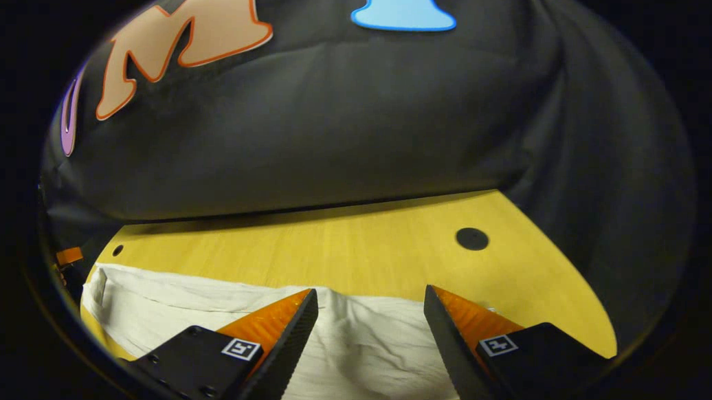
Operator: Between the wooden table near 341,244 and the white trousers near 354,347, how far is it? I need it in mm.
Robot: about 164 mm
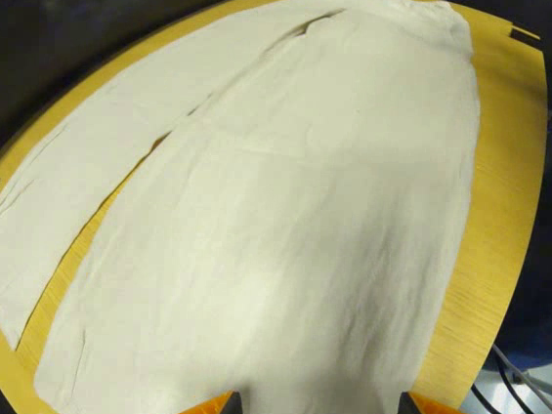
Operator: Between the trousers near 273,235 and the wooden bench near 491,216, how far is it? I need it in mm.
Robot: about 156 mm
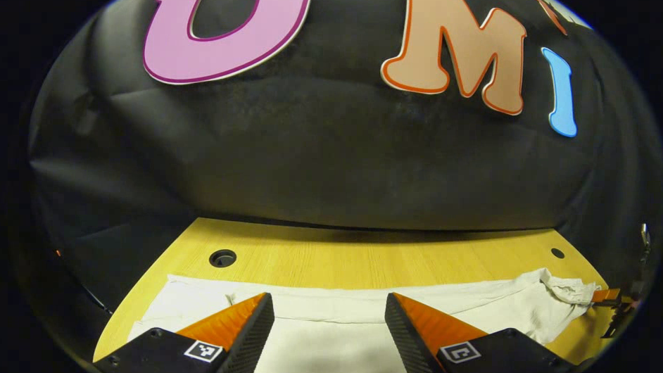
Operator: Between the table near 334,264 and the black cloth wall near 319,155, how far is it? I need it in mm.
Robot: about 217 mm
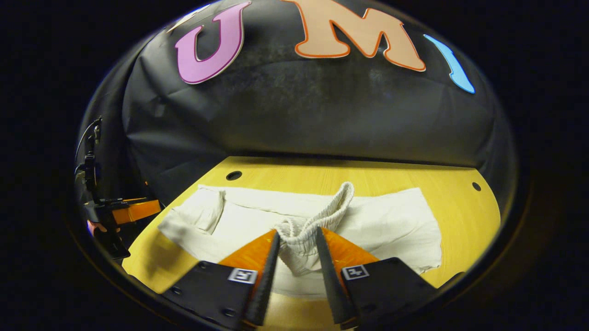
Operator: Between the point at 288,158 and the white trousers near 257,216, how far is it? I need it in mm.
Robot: about 230 mm
